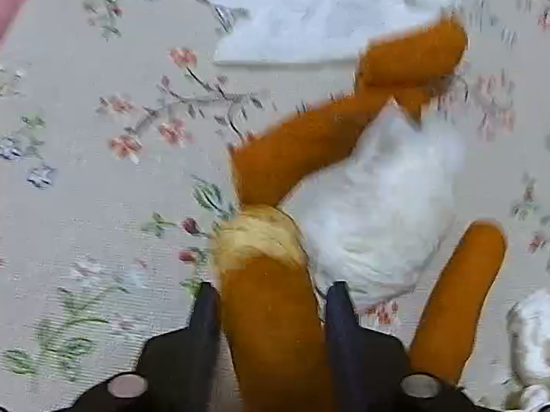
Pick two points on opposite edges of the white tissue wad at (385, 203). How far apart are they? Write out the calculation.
True size ≈ 4.1 cm
Edge pixels: (346, 159), (433, 257)
Size in the image = √((433 - 346)² + (257 - 159)²) = 131 px
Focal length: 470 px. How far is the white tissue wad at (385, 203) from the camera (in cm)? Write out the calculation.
Distance = focal length × true size / size in the image = 470 × 4.1 / 131 = 14.7 cm
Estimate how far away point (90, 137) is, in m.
0.154
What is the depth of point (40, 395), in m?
0.112
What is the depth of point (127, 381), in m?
0.077
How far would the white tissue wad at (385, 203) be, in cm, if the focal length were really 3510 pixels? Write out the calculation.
Distance = focal length × true size / size in the image = 3510 × 4.1 / 131 = 109.9 cm
